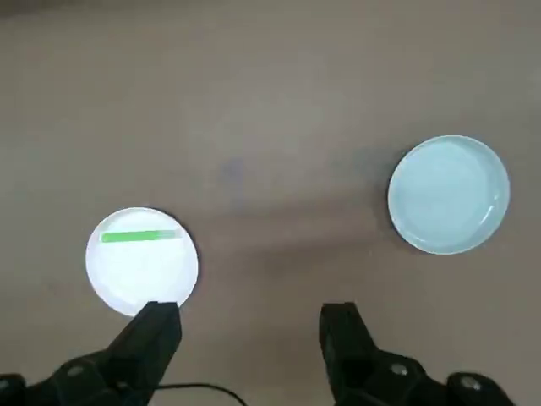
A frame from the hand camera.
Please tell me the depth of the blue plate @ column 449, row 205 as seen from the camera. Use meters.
0.511 m
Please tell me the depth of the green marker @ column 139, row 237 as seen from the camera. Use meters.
0.530 m
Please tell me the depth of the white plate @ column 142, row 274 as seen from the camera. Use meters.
0.537 m
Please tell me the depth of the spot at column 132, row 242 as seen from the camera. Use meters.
0.532 m
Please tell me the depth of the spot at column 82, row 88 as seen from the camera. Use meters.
0.512 m
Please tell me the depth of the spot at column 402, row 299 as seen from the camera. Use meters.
0.535 m
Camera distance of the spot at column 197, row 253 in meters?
0.535 m
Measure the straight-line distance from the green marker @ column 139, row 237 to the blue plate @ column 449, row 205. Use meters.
0.498 m
